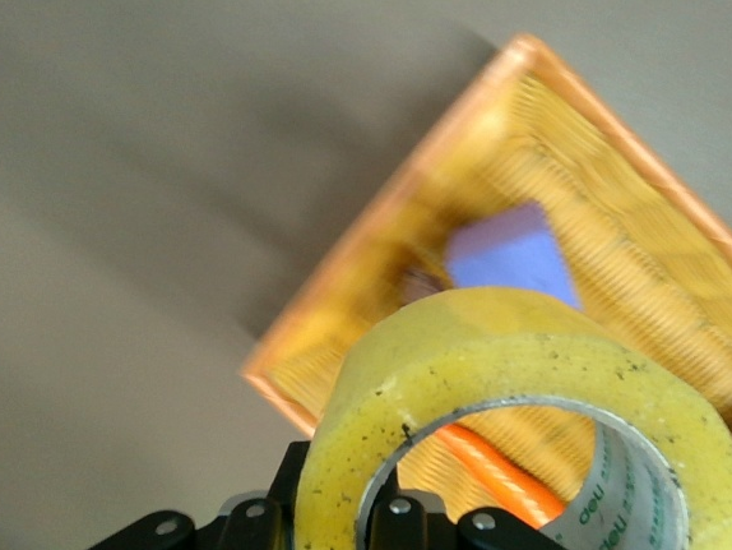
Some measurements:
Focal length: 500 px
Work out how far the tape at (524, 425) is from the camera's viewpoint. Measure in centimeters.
39.4 cm

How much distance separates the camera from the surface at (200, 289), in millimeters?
408 mm

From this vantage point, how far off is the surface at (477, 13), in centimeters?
31.1 cm

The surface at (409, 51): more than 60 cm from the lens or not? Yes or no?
No

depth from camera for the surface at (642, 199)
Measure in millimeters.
283 mm

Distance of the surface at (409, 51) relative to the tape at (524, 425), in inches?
11.6 in

